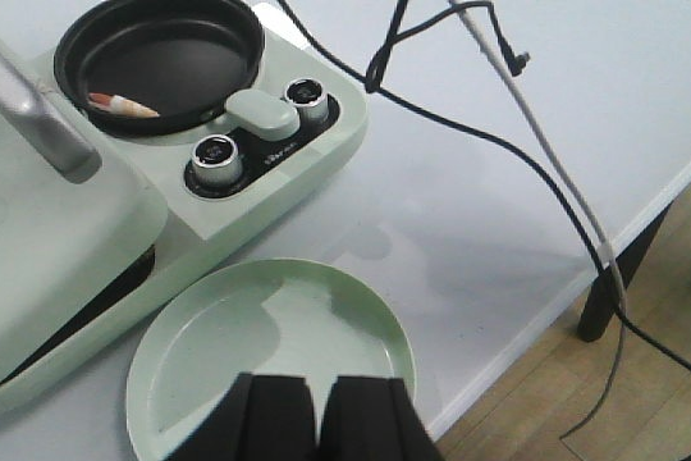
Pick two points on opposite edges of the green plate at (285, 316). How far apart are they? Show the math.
Real size: about 17.7 cm
Opposite edges: (128, 384), (391, 311)
Apparent size = sqrt((391 - 128)^2 + (384 - 311)^2) = 273 px
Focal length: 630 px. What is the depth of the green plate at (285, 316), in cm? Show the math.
Distance from the camera = focal length * real size / apparent size = 630 * 17.7 / 273 = 40.8 cm
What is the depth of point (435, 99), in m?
0.557
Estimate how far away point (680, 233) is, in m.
1.428
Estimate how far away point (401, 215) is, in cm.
49.2
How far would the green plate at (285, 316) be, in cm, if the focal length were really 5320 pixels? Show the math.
Distance from the camera = focal length * real size / apparent size = 5320 * 17.7 / 273 = 344.9 cm
